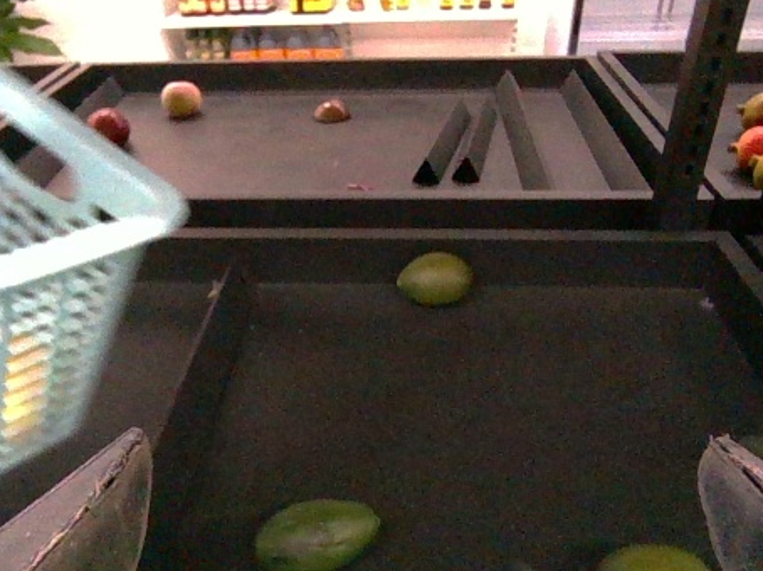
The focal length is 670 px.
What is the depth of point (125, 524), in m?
0.09
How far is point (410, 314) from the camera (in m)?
0.84
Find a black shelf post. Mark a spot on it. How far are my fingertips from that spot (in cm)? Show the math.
Where the fingertips would meet: pixel (422, 459), depth ~ 10.0 cm
Black shelf post: pixel (706, 49), depth ~ 74.4 cm
Forward = object depth - fingertip depth = 74.4 - 10.0 = 64.4 cm
Right of the fingertips ~ 36.9 cm
Down from the fingertips ~ -31.4 cm
Total distance = sqrt(forward**2 + right**2 + down**2) = sqrt(64.4**2 + 36.9**2 + (-31.4)**2) = 80.6 cm
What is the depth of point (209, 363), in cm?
69.9
